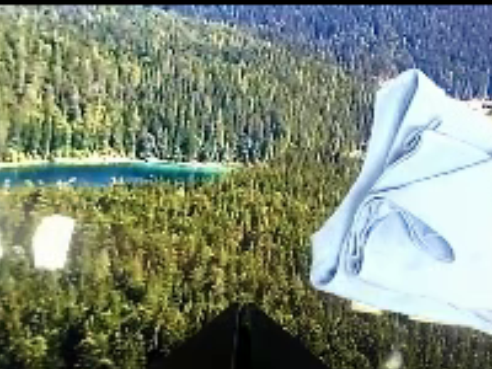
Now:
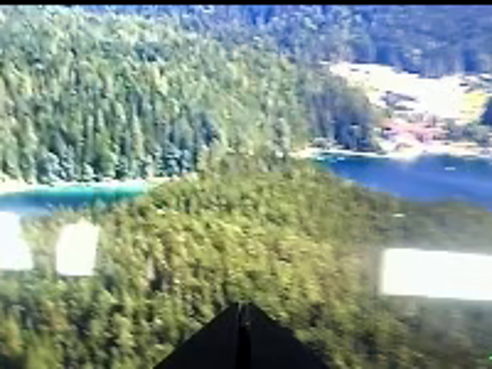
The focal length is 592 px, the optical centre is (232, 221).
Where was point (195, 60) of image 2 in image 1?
[270, 65]
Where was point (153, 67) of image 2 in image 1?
[237, 69]
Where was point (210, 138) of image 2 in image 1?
[277, 134]
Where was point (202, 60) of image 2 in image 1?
[276, 66]
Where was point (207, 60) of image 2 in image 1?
[280, 66]
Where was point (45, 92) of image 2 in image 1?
[150, 81]
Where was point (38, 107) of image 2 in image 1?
[143, 93]
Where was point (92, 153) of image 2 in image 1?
[182, 137]
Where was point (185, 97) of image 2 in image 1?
[260, 96]
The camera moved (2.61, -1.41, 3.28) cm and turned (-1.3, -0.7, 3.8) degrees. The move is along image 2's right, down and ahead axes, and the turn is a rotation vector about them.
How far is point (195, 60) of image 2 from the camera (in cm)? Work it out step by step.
Same point in image 1: (270, 65)
Lens distortion: small
Without the rotation = (270, 65) rotated by (1.3, 0.7, -3.8) degrees = (267, 48)
Disparity in x = 267 − 195 = 72 px
Pixels from centre = 267 − 232 = 35 px
Depth = (focal length × move right − pixels from centre × move ahead) ÷ disparity = (592 × 2.61 − 35 × 3.28) ÷ 72 = (1545.12 − 114.8) ÷ 72 = 1430.32 ÷ 72 = 19.9 cm
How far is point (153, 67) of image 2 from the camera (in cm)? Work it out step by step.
Same point in image 1: (237, 69)
Lens distortion: small
Without the rotation = (237, 69) rotated by (1.3, 0.7, -3.8) degrees = (234, 54)
Disparity in x = 234 − 153 = 81 px
Pixels from centre = 234 − 232 = 2 px
Depth = (focal length × move right − pixels from centre × move ahead) ÷ disparity = (592 × 2.61 − 2 × 3.28) ÷ 81 = (1545.12 − 6.56) ÷ 81 = 1538.56 ÷ 81 = 19.0 cm
